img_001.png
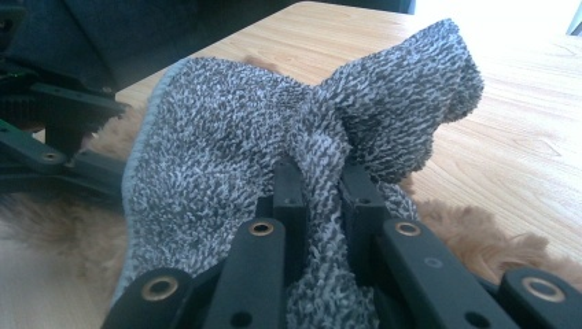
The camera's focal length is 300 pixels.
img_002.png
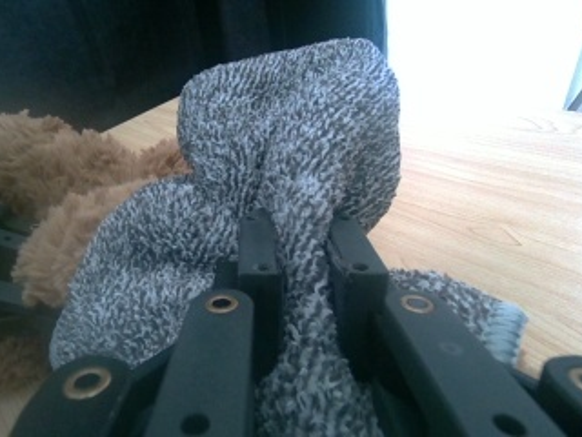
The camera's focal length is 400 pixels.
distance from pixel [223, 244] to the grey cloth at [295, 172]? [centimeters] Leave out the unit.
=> 2.7
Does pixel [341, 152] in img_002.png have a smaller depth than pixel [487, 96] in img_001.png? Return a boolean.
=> True
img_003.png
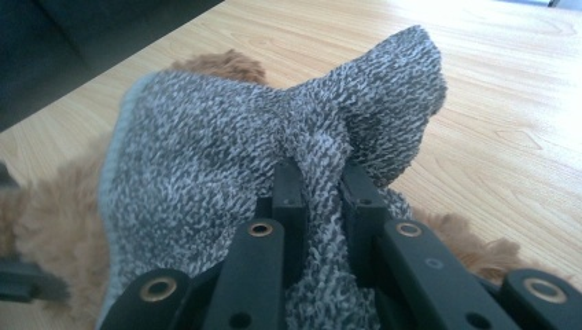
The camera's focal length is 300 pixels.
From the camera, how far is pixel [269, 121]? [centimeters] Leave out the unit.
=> 10.7
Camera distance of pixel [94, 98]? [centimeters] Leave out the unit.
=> 37.2
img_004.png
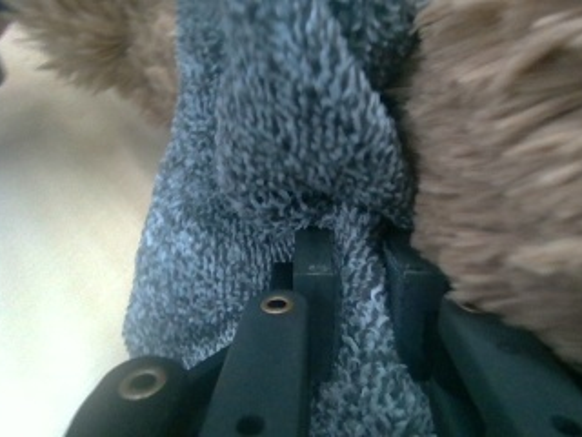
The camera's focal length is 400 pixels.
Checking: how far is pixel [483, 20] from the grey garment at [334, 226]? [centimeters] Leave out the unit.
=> 4.6
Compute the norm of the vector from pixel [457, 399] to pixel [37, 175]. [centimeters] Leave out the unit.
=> 20.6
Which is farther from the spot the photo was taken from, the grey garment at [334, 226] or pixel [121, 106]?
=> pixel [121, 106]
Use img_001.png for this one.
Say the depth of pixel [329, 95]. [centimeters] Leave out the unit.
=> 9.5
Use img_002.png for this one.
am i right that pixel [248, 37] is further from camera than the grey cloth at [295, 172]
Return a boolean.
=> True
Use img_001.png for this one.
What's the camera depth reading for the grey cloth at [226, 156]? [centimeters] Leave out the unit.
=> 11.2
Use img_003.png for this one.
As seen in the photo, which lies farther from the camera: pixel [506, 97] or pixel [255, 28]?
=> pixel [255, 28]
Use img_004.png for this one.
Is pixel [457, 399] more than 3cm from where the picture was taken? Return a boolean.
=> True
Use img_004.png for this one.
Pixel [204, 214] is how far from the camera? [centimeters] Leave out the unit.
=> 9.0
